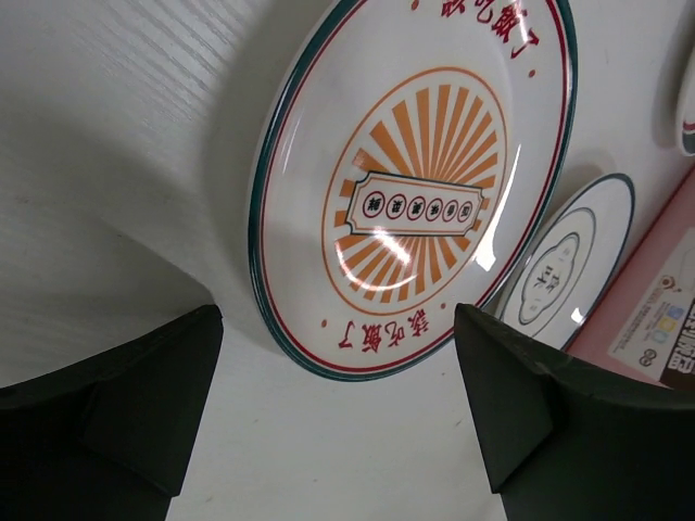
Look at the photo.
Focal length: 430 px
Scanning sideways across the image, starting from which edge, left or right, would the label at (x=655, y=344) turn up sooner? Answer in JSON. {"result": "right"}
If the goal is to get the label at (x=655, y=344) farther from the photo's vertical midline, should I tap its right or left side? Answer in JSON. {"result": "left"}
